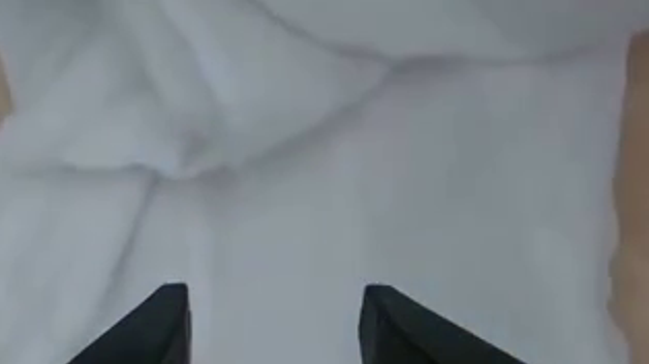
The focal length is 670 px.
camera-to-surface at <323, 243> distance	251 mm
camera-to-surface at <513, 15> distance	257 mm
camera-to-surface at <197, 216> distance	265 mm
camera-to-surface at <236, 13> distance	284 mm
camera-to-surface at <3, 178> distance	290 mm
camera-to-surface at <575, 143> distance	243 mm
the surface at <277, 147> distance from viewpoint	265 mm
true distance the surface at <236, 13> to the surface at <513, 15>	109 mm
